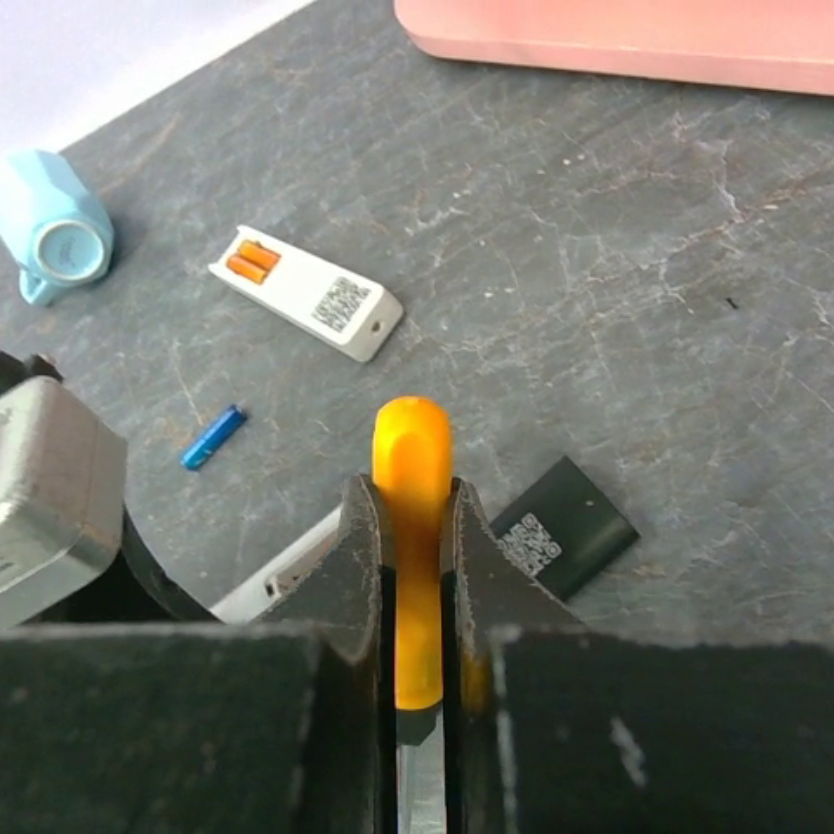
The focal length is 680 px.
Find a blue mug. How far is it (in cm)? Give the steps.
Pixel: (46, 216)
Opposite edges: (3, 241), (96, 198)
Apparent span = √((96 - 3)² + (241 - 198)²) = 102 px
Physical span ≈ 7.3 cm
Distance from the camera = focal length × physical span / apparent span = 680 × 7.3 / 102 = 48.7 cm
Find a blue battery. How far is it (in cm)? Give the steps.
Pixel: (231, 417)
Opposite edges: (185, 466), (240, 411)
Apparent span = √((240 - 185)² + (466 - 411)²) = 78 px
Physical span ≈ 4.2 cm
Distance from the camera = focal length × physical span / apparent span = 680 × 4.2 / 78 = 36.6 cm
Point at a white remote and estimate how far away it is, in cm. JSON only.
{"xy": [343, 308], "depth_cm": 32.8}
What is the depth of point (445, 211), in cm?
35.4
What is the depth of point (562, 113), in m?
0.340
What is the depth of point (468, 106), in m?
0.384
